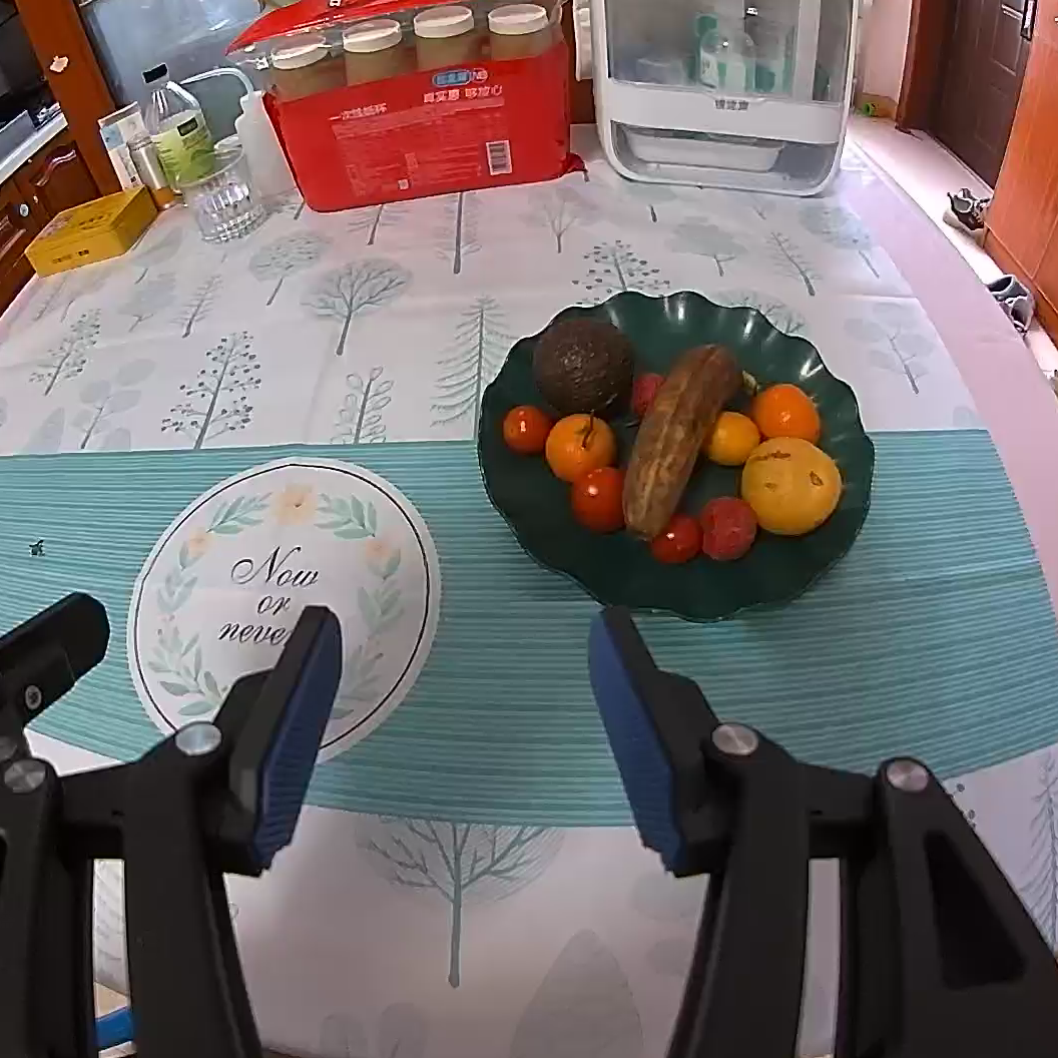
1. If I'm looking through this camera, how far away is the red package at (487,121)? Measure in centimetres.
51.9 cm
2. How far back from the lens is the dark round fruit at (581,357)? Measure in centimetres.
34.1 cm
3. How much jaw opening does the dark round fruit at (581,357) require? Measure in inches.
2.3 in
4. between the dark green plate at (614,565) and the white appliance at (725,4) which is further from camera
the white appliance
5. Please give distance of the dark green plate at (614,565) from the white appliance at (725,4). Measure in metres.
0.501 m
